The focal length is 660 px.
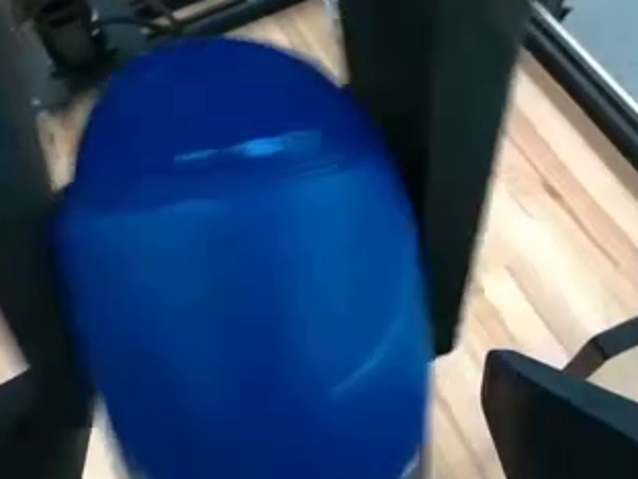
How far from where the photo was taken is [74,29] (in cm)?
56.7

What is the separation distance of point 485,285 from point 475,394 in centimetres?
8.3

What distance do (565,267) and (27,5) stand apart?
45.7 cm

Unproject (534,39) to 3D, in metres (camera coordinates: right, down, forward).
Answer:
(0.185, -0.174, 0.612)

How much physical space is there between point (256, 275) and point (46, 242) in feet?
0.087

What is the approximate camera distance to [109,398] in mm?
74

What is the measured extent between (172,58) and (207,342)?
39 mm

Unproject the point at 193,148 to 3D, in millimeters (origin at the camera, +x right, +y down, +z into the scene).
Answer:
(-14, -10, 72)

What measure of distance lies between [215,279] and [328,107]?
0.086 ft

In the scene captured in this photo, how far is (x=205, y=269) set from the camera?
64 millimetres

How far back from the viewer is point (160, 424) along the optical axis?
70 mm

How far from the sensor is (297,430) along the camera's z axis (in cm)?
6.6

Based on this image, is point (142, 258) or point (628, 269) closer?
point (142, 258)

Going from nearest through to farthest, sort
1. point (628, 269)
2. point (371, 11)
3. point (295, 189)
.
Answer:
1. point (295, 189)
2. point (371, 11)
3. point (628, 269)

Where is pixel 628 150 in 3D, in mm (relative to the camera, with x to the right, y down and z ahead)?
(238, -69, 552)

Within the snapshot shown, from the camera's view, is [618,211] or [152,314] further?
[618,211]

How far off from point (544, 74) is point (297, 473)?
593 mm

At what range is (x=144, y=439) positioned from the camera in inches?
2.82

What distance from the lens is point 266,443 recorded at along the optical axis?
67 millimetres

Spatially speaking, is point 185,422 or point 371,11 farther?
point 371,11

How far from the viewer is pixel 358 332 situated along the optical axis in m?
0.067

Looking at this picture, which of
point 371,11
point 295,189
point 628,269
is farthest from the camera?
point 628,269

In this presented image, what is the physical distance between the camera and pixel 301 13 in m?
0.654
